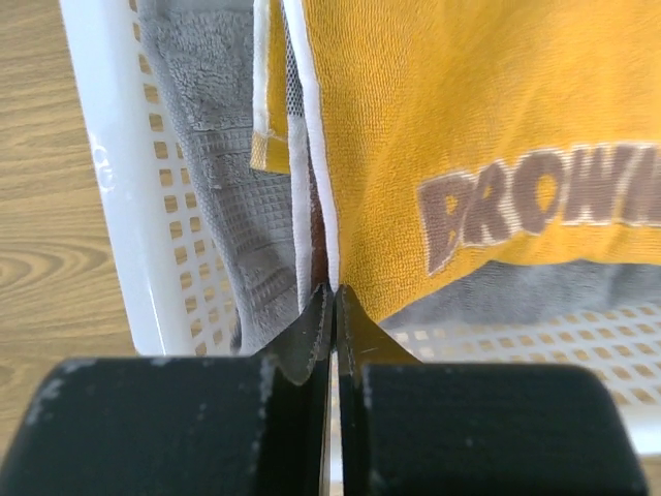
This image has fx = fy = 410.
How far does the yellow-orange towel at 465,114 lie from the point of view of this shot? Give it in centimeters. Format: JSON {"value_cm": 18.4}
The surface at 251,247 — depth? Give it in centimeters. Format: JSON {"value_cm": 19.0}
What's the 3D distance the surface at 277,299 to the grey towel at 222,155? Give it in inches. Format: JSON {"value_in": 2.8}
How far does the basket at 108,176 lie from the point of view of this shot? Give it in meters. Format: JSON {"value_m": 0.145}
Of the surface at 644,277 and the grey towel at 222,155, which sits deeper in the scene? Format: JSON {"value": "surface at 644,277"}
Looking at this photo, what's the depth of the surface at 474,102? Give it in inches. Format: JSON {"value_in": 7.2}
